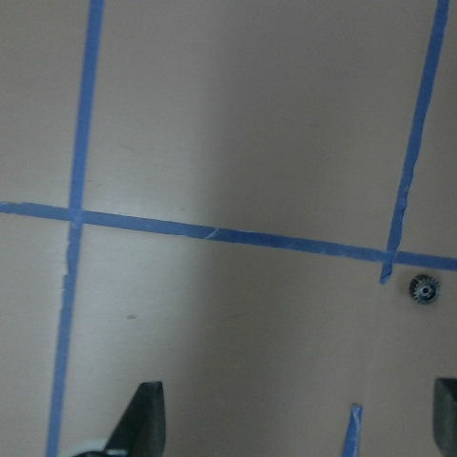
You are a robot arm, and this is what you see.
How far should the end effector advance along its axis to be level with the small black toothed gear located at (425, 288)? 18.1 centimeters.
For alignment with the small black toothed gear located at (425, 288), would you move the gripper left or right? Right.
